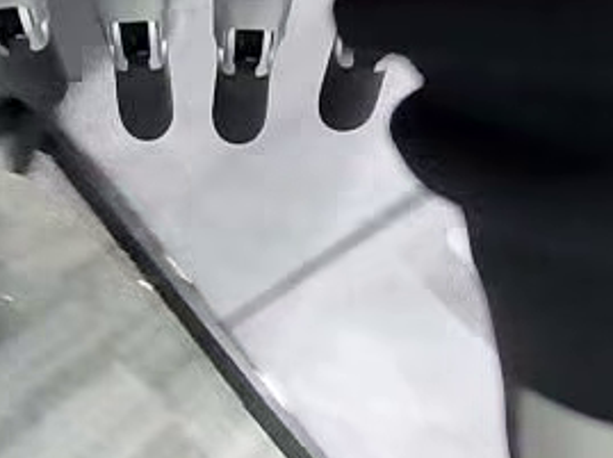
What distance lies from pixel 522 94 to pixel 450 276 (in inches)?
15.61

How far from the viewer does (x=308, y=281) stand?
1.770ft

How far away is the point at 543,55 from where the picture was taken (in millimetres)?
61

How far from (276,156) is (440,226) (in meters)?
0.122

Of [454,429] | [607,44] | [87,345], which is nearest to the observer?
[607,44]

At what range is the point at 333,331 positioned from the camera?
55.1 centimetres

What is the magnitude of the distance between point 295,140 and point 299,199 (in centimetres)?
4.6

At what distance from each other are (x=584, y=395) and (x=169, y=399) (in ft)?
1.974

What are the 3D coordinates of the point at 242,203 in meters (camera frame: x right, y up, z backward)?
(-0.049, 0.019, -0.544)

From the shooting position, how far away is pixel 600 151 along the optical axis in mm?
65

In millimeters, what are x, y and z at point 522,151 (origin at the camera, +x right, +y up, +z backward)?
(19, 7, -68)

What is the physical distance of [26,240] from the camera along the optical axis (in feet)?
2.090

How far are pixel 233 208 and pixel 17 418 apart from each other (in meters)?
0.257

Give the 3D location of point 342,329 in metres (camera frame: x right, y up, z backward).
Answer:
(0.026, -0.075, -0.545)

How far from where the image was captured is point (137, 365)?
0.644 m

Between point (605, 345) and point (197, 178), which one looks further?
point (197, 178)

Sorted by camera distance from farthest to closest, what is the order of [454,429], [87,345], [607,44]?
[87,345], [454,429], [607,44]

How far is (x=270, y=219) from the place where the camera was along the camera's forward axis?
20.98 inches

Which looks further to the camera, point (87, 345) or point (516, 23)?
point (87, 345)

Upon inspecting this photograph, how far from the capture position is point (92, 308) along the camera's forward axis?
2.108ft

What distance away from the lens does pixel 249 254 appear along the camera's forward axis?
1.872ft

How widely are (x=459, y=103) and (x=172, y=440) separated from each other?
0.614 metres
